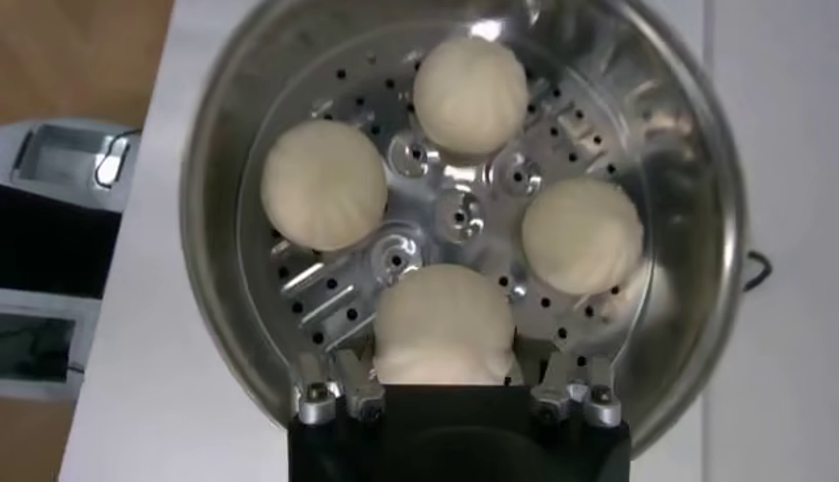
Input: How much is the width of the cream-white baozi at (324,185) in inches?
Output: 2.7
